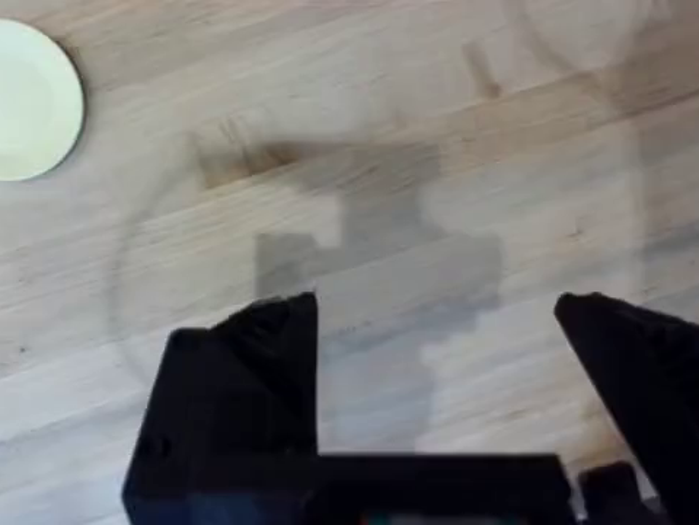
[request] Distance from the spot at pixel (306,145) to the spot at pixel (382,118) in centimetres? Digits only.
[reply] 6.1
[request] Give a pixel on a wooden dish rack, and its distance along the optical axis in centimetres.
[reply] Can't see any wooden dish rack.
[request] Which one is more distant from the lens: the spot at pixel (471,422) or the cream-yellow plate?
[reply] spot at pixel (471,422)
